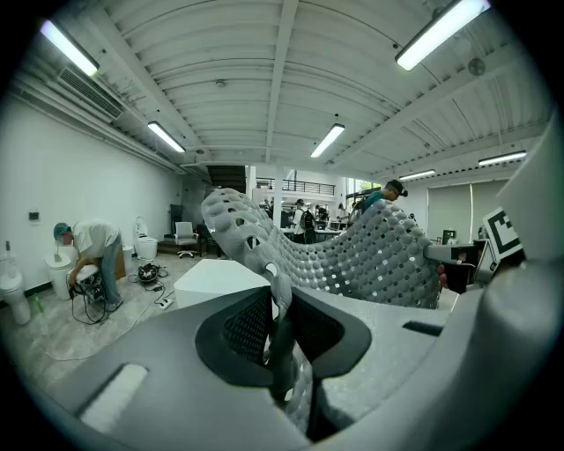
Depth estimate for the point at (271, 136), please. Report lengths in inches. Roughly 90.2 inches
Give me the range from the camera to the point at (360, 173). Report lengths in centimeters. Roughly 402.0 centimeters
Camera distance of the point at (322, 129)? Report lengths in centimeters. Roughly 212.5 centimeters
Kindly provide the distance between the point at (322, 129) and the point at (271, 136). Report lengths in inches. Roughly 37.9 inches
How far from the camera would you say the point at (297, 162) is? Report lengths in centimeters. Roughly 371.4 centimeters
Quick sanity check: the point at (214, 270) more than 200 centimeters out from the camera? No
